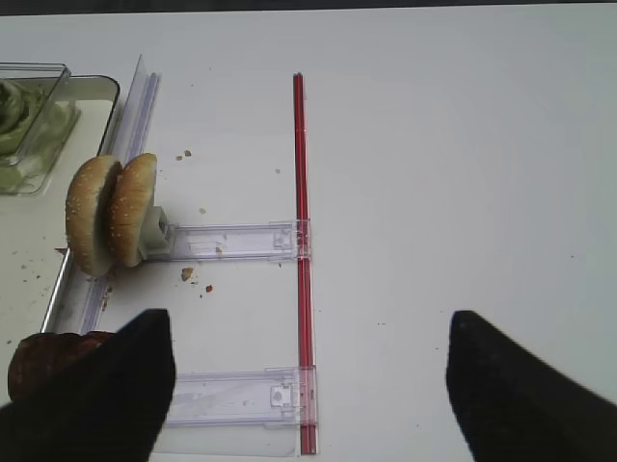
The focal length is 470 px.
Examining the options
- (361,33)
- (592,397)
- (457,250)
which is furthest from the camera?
(361,33)

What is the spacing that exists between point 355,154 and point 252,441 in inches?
9.92

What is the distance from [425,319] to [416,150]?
163 mm

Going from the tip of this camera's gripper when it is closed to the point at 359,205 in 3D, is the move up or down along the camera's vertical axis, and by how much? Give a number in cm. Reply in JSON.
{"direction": "up", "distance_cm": 4.2}

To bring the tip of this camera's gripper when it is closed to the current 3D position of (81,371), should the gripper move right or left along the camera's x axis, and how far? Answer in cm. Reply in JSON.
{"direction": "left", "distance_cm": 4.1}

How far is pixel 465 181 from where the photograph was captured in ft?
1.351

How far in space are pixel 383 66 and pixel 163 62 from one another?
0.783ft

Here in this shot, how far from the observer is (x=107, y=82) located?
0.466 meters

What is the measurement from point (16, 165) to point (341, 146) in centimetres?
27.9

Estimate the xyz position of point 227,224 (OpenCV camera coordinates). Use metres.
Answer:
(-0.071, 0.007, 0.396)

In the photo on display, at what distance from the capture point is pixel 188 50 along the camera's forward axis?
52.7cm

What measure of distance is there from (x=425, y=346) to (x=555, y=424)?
10.83 inches

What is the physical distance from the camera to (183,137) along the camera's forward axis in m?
0.454

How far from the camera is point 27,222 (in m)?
0.407

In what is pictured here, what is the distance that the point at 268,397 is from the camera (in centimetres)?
32.4

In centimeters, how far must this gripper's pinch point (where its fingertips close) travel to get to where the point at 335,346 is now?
22.8

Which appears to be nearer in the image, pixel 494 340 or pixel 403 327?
pixel 494 340

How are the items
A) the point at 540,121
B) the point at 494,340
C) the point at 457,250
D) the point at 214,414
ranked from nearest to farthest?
the point at 494,340
the point at 214,414
the point at 457,250
the point at 540,121

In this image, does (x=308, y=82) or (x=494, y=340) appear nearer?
(x=494, y=340)

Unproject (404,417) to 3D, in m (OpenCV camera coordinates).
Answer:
(0.062, 0.133, 0.313)

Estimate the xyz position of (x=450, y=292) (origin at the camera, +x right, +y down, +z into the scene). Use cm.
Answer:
(10.5, 5.7, 35.7)

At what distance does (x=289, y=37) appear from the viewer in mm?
535

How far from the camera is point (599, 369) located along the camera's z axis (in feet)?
1.057

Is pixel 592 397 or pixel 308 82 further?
pixel 308 82

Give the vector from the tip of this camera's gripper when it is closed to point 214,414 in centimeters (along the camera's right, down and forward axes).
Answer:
(-6.5, 10.1, 20.1)

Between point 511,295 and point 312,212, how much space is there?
167 millimetres

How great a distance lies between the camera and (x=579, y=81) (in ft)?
1.572
